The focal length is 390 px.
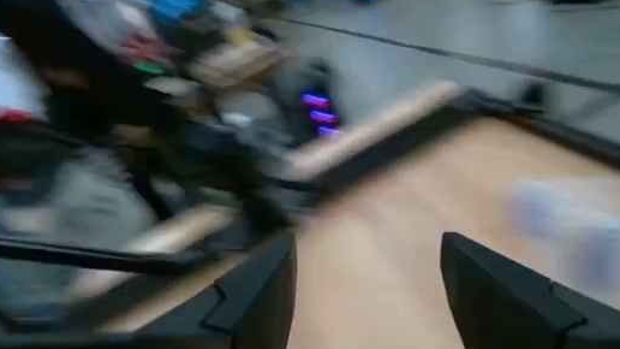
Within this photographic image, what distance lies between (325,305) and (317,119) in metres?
2.105

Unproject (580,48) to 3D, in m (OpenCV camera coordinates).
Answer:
(1.645, -0.763, 2.255)

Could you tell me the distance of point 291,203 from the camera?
1.783 ft

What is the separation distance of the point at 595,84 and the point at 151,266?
2246 mm

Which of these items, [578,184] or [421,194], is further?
[421,194]

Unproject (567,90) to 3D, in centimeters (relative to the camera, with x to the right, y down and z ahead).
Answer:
(137.0, -44.5, 197.7)

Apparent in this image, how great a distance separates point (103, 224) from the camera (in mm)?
3022

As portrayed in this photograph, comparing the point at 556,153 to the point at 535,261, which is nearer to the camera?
the point at 535,261

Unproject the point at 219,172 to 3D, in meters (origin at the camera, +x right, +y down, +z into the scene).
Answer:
(-0.111, -0.002, 0.489)

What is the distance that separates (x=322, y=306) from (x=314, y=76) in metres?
2.203

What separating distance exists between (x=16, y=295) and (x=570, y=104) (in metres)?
2.223

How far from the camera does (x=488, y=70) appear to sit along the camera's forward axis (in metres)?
2.562

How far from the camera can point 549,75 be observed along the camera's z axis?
7.148 ft

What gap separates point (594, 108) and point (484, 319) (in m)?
2.170

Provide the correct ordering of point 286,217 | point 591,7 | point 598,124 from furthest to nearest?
1. point 591,7
2. point 598,124
3. point 286,217

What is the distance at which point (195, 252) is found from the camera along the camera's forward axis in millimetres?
553

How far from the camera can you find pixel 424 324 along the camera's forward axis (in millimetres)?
323

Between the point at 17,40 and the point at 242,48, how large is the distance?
1858mm

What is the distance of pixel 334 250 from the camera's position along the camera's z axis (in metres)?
0.454

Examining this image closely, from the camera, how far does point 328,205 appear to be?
53.9cm

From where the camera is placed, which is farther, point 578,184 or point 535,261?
point 578,184

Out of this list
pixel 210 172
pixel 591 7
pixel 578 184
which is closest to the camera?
pixel 578 184

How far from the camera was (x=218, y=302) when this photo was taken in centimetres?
6.7
